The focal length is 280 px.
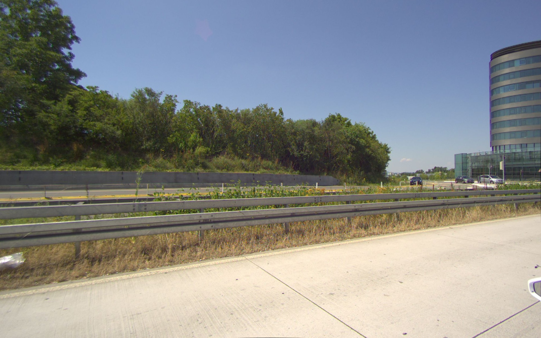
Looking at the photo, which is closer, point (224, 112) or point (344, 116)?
point (224, 112)

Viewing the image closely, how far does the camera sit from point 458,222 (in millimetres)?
8341

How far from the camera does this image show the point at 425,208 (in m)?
9.46

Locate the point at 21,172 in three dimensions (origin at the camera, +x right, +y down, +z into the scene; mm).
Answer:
(-13868, 67, 15334)

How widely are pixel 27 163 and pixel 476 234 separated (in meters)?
21.5

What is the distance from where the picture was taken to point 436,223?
8.20 meters

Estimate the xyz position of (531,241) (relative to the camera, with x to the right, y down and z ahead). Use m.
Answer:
(5.85, 1.53, 6.27)

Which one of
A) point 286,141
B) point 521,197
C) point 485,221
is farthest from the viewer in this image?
point 286,141

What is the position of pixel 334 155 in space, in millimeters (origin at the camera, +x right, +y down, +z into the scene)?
(8116, -1977, 36324)

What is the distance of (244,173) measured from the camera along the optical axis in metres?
23.6

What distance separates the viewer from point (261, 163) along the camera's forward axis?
85.4ft

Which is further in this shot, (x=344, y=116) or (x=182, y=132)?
(x=344, y=116)

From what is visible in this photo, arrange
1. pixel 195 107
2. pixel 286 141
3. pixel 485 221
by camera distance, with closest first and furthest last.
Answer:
1. pixel 485 221
2. pixel 195 107
3. pixel 286 141

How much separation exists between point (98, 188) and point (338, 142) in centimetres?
2675

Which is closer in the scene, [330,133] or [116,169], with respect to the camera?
[116,169]

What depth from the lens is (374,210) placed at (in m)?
7.58

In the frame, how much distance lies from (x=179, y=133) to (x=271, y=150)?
974 cm

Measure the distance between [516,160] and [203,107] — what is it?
9344 cm

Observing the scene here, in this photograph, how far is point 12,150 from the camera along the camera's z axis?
1635 cm

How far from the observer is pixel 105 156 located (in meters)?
18.2

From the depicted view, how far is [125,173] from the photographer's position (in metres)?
18.3

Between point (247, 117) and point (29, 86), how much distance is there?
663 inches

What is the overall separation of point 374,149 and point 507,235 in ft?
139
